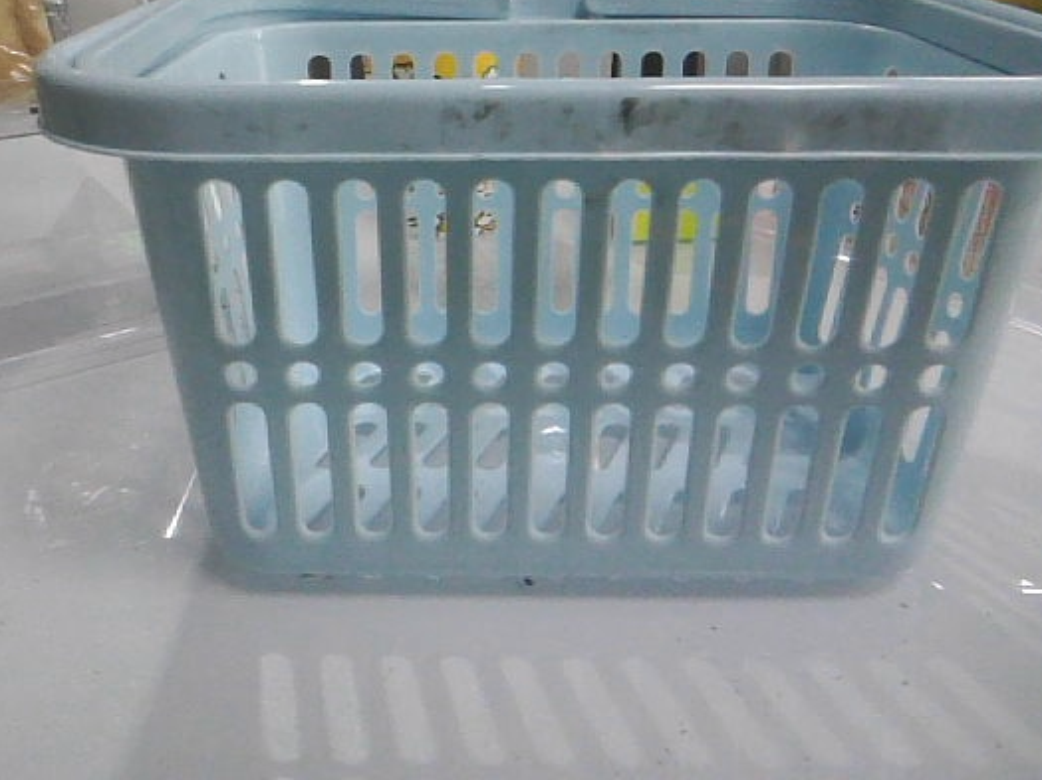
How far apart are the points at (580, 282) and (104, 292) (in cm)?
37.7
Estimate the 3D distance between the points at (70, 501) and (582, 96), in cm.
27.5
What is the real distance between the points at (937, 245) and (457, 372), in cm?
14.2
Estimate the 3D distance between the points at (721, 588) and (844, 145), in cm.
17.1
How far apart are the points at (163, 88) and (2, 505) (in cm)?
22.7
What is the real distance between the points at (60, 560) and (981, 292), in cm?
32.3
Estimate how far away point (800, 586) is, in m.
0.343
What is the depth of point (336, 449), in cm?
31.0
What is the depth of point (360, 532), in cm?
32.5
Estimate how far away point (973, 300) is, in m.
0.285
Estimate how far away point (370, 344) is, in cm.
29.3
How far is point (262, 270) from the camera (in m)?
0.281
